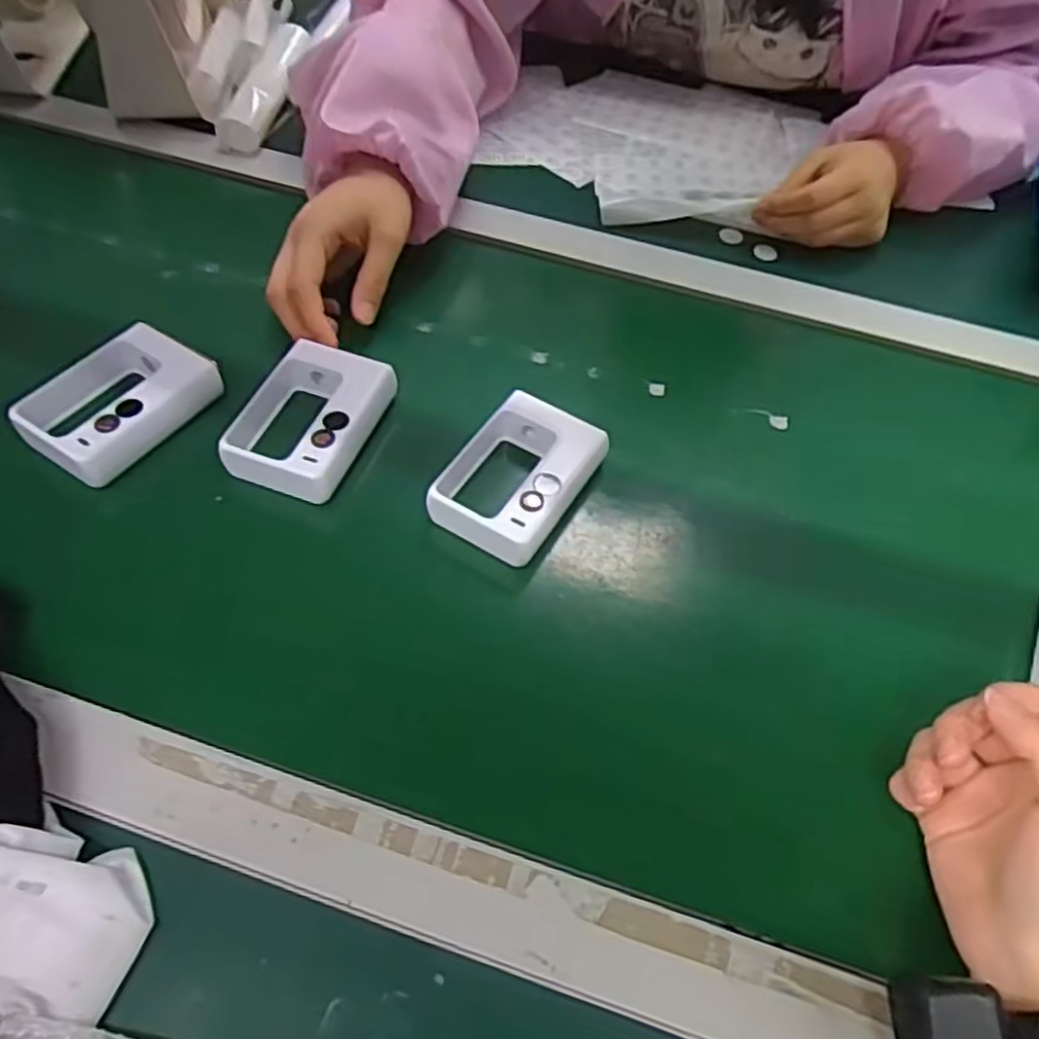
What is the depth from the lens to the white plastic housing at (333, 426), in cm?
45.4
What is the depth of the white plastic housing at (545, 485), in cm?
43.9
